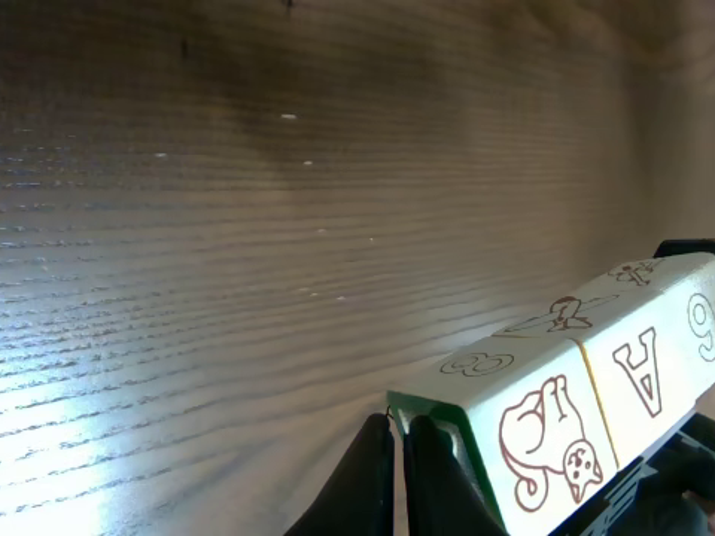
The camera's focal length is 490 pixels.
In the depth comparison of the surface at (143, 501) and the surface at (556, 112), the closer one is the surface at (143, 501).
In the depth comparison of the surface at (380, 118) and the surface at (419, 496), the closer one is the surface at (419, 496).
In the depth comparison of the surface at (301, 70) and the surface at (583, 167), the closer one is the surface at (301, 70).
